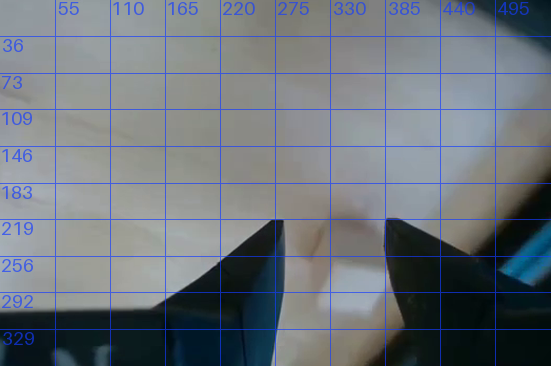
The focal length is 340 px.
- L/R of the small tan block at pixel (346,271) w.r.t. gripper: Right
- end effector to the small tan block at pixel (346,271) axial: 33 millimeters
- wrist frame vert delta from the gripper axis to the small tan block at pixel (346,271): Down 36 millimeters
